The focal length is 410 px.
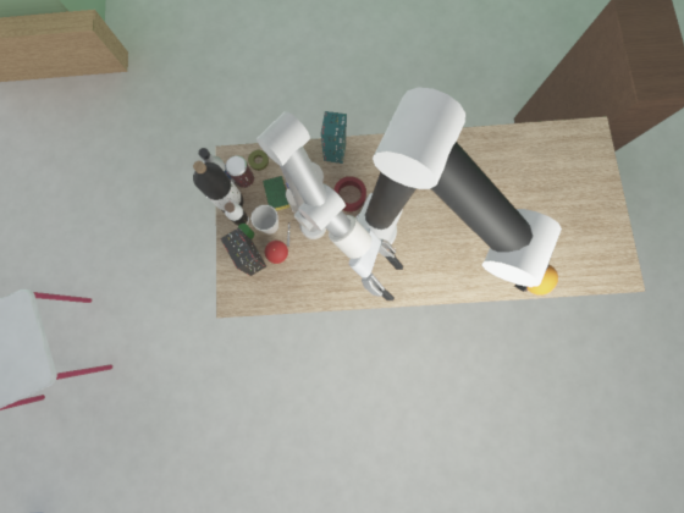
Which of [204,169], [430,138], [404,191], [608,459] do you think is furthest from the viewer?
[608,459]

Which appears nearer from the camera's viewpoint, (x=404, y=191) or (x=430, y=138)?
(x=430, y=138)

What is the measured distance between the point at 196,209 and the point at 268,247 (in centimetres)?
119.1

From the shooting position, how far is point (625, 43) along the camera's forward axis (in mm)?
1448

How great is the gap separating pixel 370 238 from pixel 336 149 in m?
0.484

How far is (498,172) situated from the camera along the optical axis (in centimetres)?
135.9

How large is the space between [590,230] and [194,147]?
200.5 centimetres

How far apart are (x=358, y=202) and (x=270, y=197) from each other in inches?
11.27

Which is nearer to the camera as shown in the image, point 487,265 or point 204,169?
point 487,265

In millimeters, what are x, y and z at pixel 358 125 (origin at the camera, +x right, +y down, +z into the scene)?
(94, -767, 2339)

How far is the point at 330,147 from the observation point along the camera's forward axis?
1.249m

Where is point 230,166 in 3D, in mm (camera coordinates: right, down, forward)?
(-347, -281, 1237)

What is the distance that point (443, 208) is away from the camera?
52.73 inches

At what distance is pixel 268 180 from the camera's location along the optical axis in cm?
131.9

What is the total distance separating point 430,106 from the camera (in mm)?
602

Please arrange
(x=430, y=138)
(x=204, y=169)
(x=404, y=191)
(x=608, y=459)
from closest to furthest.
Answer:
(x=430, y=138) < (x=404, y=191) < (x=204, y=169) < (x=608, y=459)

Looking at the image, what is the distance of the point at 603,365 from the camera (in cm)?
211.8

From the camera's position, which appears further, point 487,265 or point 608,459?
point 608,459

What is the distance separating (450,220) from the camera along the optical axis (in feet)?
4.372

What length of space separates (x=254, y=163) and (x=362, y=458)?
1.532m

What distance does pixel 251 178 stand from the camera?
1.317 m

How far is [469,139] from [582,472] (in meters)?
1.723

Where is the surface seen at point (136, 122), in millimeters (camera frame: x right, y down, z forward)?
(-1229, -802, 2347)
